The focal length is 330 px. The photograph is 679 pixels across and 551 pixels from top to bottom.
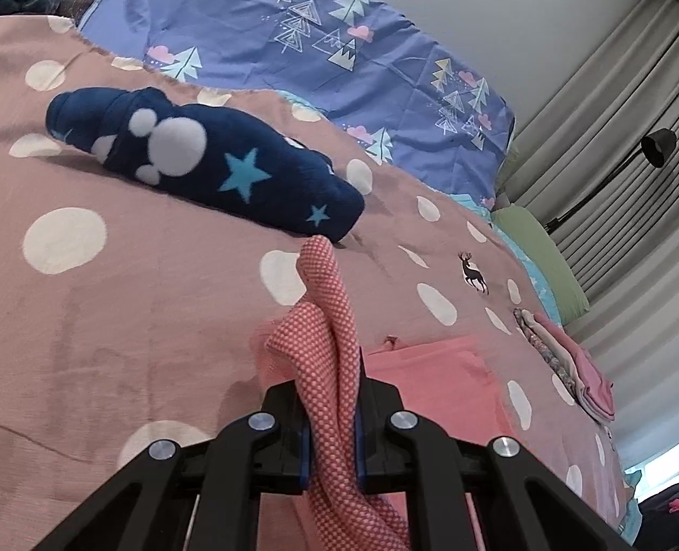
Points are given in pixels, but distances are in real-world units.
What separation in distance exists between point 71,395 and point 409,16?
129.5 centimetres

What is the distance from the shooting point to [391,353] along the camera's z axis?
296 millimetres

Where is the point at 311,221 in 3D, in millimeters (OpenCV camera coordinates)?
(-31, -61, 372)

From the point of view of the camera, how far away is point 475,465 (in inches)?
2.68

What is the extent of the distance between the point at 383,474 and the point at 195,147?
0.323 meters

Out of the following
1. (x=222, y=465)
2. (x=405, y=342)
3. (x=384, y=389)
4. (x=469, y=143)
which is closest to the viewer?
(x=222, y=465)

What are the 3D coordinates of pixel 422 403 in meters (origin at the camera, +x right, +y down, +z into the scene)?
(0.075, 0.115, 0.276)

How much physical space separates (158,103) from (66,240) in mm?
181

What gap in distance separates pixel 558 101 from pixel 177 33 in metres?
1.658

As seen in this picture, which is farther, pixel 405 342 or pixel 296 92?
pixel 296 92

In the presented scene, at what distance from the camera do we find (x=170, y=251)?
0.757 ft

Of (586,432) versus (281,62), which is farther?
(281,62)

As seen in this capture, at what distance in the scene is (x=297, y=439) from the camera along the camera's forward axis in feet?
0.257

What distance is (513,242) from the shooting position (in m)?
1.030

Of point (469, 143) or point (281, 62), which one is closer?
point (281, 62)

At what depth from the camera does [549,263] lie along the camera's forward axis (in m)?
1.043

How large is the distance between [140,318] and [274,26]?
0.849 metres

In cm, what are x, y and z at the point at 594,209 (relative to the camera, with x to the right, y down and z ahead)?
(105.7, -27.2, 105.4)

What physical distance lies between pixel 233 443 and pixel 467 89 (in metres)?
1.270

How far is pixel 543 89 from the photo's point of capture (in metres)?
1.220

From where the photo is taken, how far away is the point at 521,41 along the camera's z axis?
3.321 feet

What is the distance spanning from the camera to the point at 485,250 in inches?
30.71

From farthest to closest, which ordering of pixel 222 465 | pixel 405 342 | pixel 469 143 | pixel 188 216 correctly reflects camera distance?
pixel 469 143 → pixel 405 342 → pixel 188 216 → pixel 222 465
